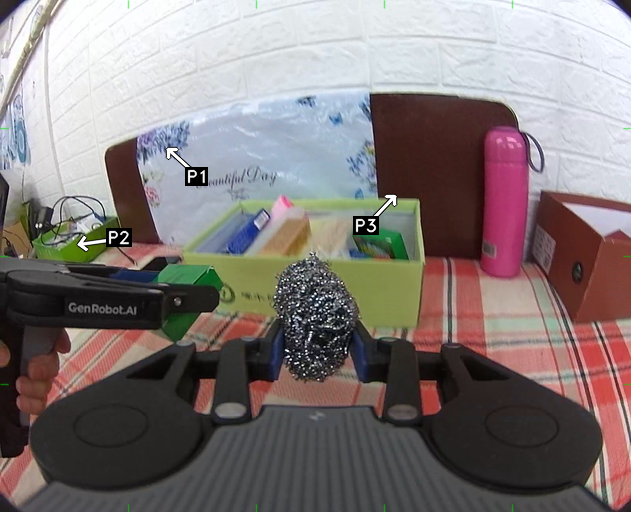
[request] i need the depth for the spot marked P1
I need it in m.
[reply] 0.482
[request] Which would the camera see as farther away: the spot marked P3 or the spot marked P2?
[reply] spot marked P2
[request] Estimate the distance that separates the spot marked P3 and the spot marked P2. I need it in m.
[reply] 0.698
